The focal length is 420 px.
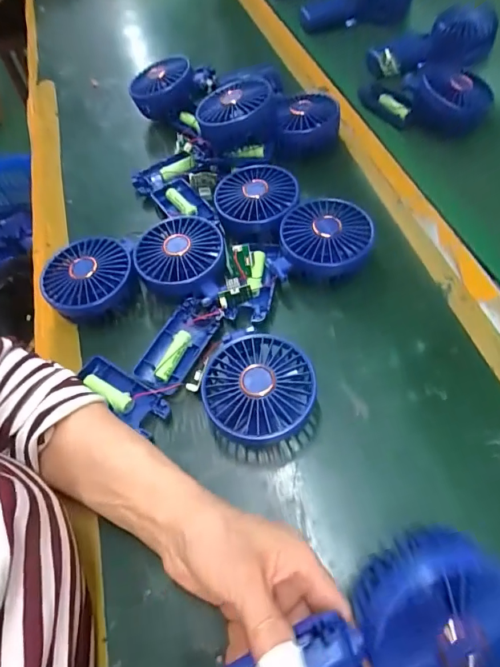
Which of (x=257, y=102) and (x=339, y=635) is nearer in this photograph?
(x=339, y=635)

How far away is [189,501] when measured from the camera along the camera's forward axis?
252 millimetres

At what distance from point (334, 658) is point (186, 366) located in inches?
9.03

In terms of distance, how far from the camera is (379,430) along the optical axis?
331mm

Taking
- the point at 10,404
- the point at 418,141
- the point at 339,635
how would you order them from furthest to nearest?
the point at 418,141 → the point at 10,404 → the point at 339,635

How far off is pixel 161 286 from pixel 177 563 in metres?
0.236

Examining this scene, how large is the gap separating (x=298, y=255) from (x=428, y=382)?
0.507ft

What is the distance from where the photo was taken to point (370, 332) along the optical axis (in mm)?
374

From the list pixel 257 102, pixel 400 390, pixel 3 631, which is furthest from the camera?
pixel 257 102

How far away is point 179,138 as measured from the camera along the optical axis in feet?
1.625

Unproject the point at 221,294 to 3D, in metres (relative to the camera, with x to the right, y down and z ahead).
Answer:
(-0.026, -0.035, 0.384)

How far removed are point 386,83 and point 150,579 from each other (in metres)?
0.629

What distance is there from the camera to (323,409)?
1.127 feet

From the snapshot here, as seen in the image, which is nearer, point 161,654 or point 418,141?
point 161,654

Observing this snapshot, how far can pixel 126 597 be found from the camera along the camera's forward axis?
0.935 ft

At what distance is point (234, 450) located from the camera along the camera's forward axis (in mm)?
337

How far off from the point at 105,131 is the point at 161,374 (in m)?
0.445

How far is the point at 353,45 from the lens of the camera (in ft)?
2.393

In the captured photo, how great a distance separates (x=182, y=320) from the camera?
0.396 metres

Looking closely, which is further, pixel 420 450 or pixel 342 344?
pixel 342 344

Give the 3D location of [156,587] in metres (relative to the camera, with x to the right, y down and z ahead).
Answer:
(-0.064, 0.175, 0.288)

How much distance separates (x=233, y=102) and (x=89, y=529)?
1.413 feet

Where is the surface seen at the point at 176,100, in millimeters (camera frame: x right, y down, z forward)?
(-99, -313, 564)
